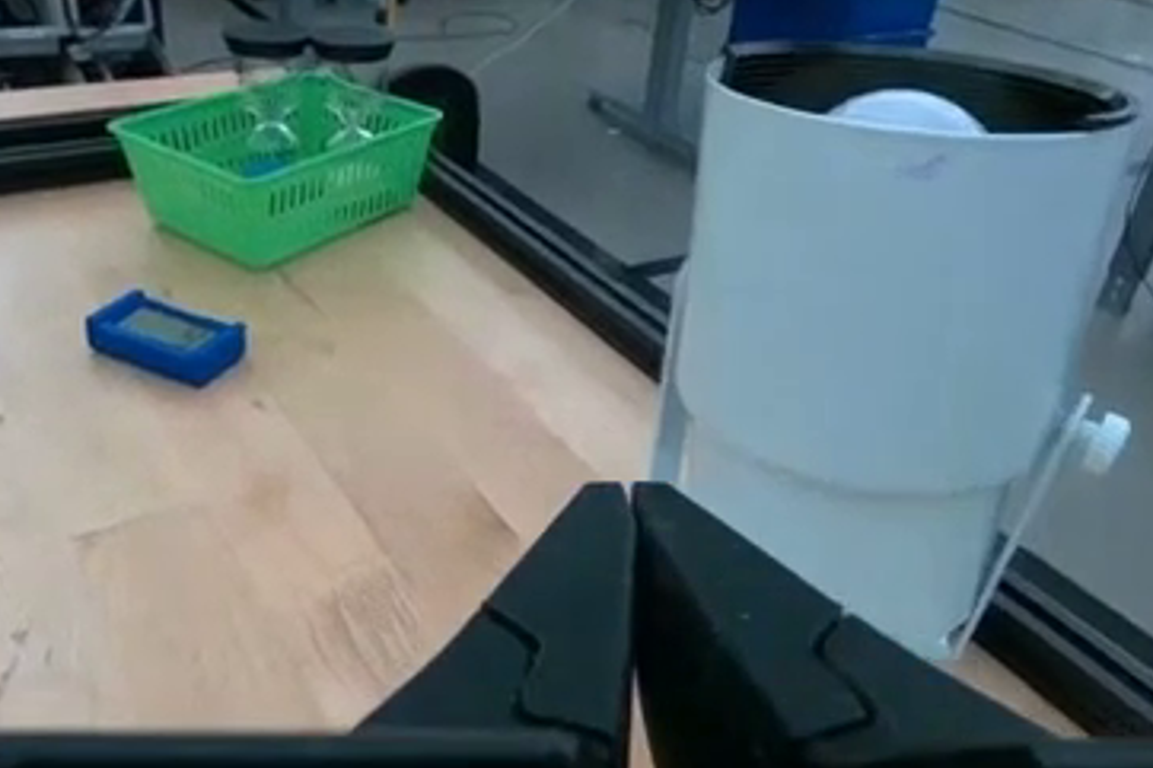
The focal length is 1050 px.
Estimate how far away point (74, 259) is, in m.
0.536
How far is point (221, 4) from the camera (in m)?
3.444
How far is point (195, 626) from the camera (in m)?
0.334
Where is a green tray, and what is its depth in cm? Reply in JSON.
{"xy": [259, 208], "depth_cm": 51.7}
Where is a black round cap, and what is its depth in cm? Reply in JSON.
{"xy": [253, 36], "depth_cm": 59.1}
